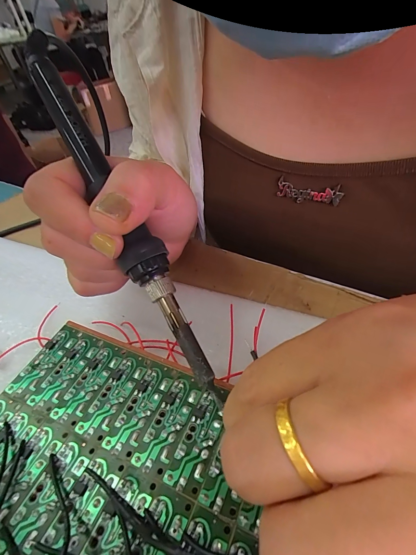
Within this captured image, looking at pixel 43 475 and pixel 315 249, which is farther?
pixel 315 249

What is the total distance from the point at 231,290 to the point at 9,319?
0.521 ft

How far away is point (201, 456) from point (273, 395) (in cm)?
5.9

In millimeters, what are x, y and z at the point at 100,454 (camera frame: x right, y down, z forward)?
(-46, 76, 126)

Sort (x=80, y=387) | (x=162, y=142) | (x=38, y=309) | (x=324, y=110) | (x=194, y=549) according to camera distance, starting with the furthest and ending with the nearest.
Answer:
(x=162, y=142)
(x=38, y=309)
(x=324, y=110)
(x=80, y=387)
(x=194, y=549)

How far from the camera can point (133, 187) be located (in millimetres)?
121

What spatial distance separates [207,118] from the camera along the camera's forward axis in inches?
8.62

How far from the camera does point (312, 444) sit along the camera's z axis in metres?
0.060

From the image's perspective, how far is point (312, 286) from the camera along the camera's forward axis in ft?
0.671

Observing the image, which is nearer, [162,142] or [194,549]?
[194,549]

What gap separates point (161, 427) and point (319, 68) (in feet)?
0.677

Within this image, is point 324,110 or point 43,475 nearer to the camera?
point 43,475

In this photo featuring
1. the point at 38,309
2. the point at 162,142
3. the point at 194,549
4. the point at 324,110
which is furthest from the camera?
the point at 162,142

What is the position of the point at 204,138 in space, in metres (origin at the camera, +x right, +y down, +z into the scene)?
(-0.003, -0.109, 0.229)

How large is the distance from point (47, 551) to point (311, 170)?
22.8 cm

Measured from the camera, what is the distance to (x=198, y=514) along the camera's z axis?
0.355ft

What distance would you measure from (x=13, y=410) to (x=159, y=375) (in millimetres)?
72

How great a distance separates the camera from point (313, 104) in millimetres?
177

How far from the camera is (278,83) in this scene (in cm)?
18.1

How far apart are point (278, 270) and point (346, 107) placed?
0.110 m

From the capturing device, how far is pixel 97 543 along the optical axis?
10.6cm

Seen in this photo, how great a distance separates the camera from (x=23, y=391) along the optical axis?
148 millimetres

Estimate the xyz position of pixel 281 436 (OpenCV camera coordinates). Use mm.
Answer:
(16, 34, 63)
